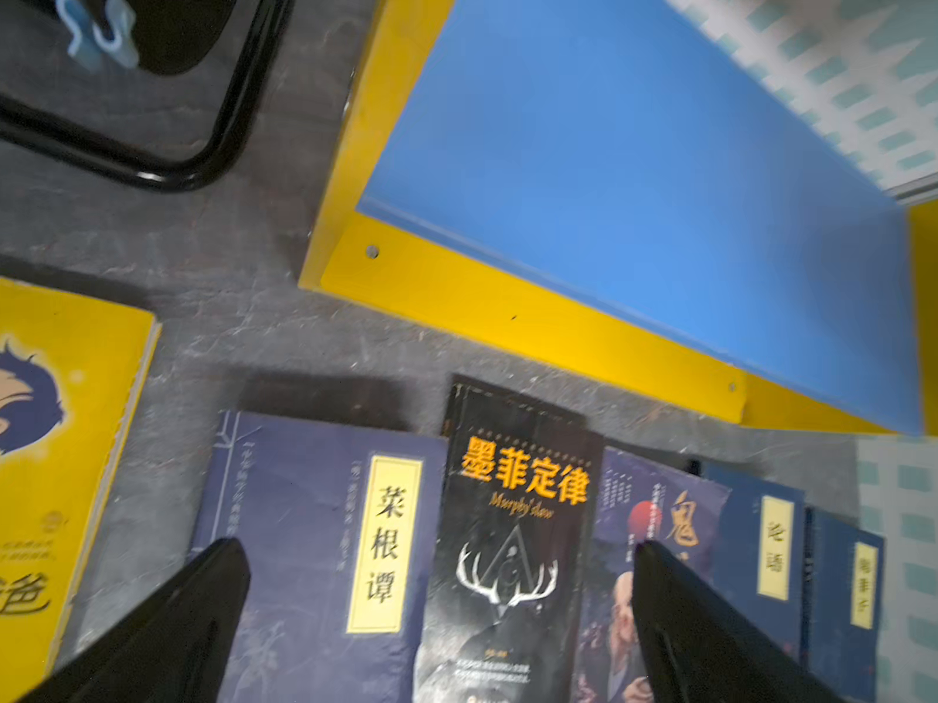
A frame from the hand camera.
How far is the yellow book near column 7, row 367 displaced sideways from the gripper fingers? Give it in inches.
8.5 left

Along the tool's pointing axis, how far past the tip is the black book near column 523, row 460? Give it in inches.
6.9

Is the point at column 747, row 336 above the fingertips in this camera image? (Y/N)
Y

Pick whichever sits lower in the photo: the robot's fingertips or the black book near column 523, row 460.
the robot's fingertips

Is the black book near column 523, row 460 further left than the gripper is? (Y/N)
N

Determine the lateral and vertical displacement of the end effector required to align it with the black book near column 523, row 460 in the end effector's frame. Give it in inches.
2.8 right; 5.2 down

